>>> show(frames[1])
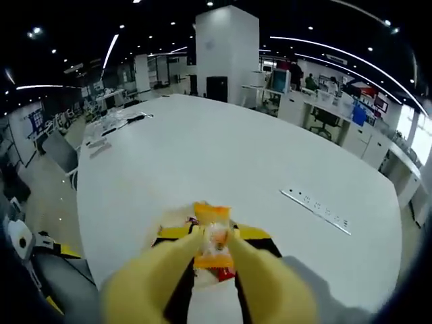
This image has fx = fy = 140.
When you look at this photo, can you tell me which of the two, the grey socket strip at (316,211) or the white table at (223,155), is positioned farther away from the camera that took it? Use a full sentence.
Between the grey socket strip at (316,211) and the white table at (223,155), the one lying at greater depth is the white table.
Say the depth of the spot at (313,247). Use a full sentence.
The estimated depth of the spot at (313,247) from the camera is 24.1 cm.
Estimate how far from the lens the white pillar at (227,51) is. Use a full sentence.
The camera's distance to the white pillar at (227,51) comes out to 200.6 cm.
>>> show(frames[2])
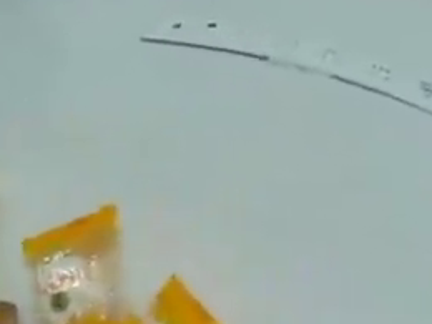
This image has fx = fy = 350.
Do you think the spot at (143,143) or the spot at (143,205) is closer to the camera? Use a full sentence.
For the spot at (143,143) versus the spot at (143,205), closer to the camera is the spot at (143,205).
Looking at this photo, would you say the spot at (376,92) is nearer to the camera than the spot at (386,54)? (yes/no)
yes
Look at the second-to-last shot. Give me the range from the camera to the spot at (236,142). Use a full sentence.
The spot at (236,142) appears at a camera distance of 60.7 cm.
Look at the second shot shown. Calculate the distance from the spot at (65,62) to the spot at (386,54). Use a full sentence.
The real-world distance between the spot at (65,62) and the spot at (386,54) is approximately 29.8 cm.
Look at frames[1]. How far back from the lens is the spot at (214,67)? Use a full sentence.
The distance between the lens and the spot at (214,67) is 239.2 cm.
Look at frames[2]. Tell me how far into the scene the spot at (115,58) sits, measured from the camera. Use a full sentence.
The scene depth at the spot at (115,58) is 29.7 cm.
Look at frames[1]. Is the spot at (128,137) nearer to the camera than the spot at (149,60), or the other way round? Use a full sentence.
Between the spot at (149,60) and the spot at (128,137), the lens is nearest to the spot at (128,137).
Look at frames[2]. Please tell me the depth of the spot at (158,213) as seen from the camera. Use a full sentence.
Measured from the camera, the spot at (158,213) is 17.9 cm away.
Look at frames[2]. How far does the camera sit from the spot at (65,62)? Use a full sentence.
The depth of the spot at (65,62) is 30.7 cm.
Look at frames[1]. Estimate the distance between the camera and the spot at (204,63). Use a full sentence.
In camera coordinates, the spot at (204,63) has a depth of 248.6 cm.
